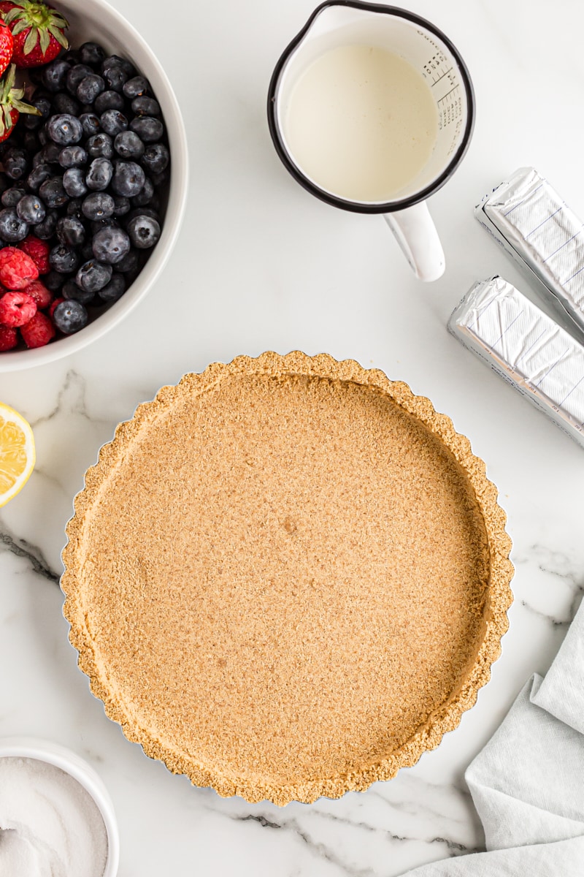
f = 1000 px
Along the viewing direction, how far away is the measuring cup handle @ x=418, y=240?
It's roughly 480 millimetres from the lens.
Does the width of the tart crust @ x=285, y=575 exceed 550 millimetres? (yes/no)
no
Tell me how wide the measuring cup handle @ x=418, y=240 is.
19 millimetres or so.
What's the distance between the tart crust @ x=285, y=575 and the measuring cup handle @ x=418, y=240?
Just about 201 millimetres.
